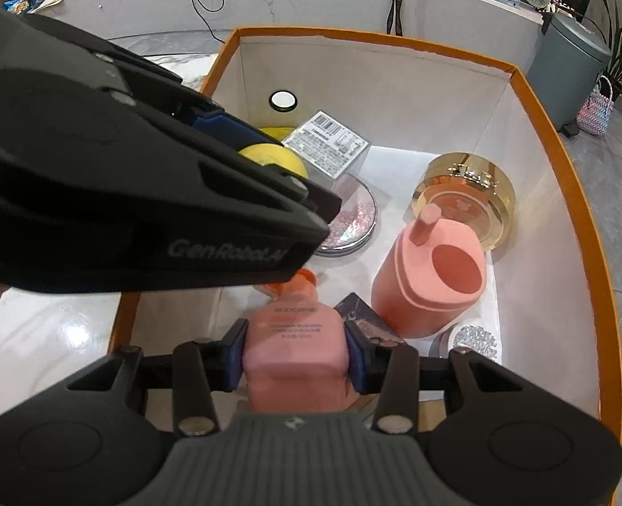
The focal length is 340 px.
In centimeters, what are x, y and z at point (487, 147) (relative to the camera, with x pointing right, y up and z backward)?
(15.1, 8.9, -24.9)

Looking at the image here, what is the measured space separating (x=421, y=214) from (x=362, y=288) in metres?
0.087

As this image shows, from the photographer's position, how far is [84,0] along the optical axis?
941 millimetres

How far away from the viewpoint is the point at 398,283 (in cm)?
17.0

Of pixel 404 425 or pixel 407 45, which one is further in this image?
pixel 407 45

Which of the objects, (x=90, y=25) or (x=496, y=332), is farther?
(x=90, y=25)

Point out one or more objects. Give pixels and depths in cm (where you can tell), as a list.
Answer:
- pink lotion bottle [295,350]: 10.9 cm
- yellow jar [271,158]
- glitter compact [349,226]: 23.7 cm

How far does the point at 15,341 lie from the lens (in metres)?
0.194

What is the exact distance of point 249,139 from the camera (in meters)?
0.145

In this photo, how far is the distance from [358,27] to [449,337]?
121.5cm

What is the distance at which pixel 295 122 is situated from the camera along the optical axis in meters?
0.267

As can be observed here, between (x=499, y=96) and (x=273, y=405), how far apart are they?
0.852 feet

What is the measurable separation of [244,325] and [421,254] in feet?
0.315

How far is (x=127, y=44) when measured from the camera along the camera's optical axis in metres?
1.118

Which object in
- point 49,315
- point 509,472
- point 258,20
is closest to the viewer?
point 509,472

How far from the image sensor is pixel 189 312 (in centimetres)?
17.8

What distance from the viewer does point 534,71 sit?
0.877 meters

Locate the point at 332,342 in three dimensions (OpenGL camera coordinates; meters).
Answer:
(0.008, -0.030, -0.112)
